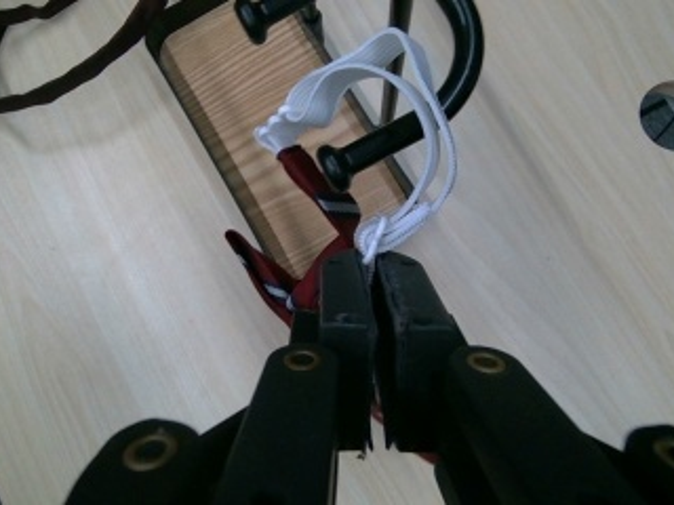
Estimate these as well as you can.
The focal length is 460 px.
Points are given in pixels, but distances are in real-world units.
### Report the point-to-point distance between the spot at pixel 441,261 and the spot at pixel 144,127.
Approximately 0.224 metres.

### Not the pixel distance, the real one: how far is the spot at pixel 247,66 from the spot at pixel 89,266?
Approximately 0.173 metres.

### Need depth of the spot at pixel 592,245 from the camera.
Approximately 0.311 metres.

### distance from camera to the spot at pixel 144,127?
Approximately 0.313 metres.

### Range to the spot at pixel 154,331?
Approximately 0.300 metres.

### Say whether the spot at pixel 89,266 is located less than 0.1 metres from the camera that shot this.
No.

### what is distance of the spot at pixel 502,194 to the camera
Approximately 0.314 metres.

